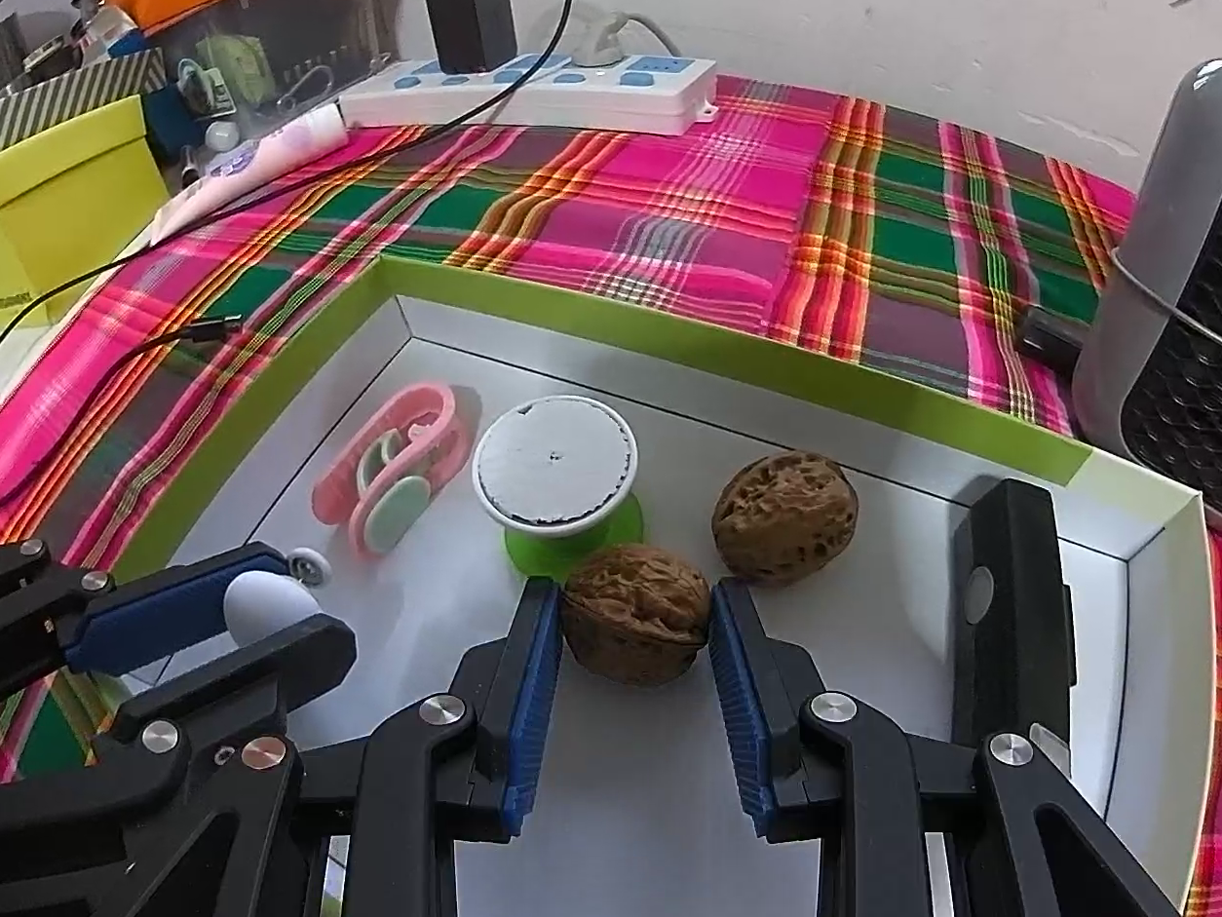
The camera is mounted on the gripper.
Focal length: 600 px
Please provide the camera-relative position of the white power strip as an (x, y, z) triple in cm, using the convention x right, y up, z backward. (-5.3, 20.1, -29.2)
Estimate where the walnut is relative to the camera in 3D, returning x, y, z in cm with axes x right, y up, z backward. (3.0, -1.5, -11.4)
